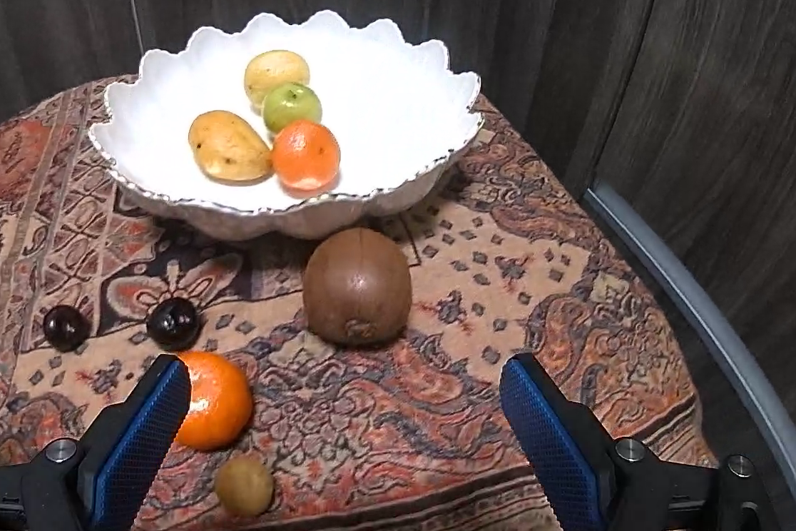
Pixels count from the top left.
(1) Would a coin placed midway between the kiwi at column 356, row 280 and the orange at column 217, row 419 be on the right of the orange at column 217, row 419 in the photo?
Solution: yes
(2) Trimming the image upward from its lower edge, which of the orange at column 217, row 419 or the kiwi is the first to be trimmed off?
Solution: the orange
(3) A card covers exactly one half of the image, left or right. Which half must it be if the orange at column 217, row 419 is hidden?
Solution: left
